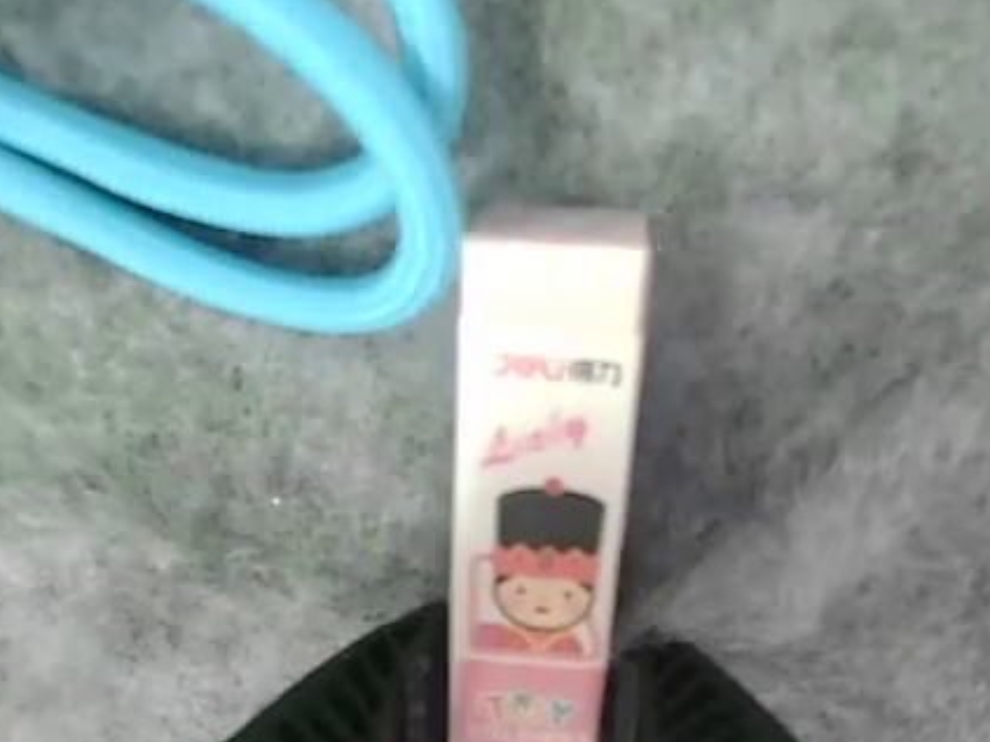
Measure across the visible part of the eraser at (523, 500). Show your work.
Physical span ~ 1.6 cm
Edges: (455, 496), (626, 507)
Apparent span = sqrt((626 - 455)**2 + (507 - 496)**2) = 171 px
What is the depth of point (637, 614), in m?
0.118
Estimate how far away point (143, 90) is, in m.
0.097
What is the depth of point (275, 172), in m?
0.096
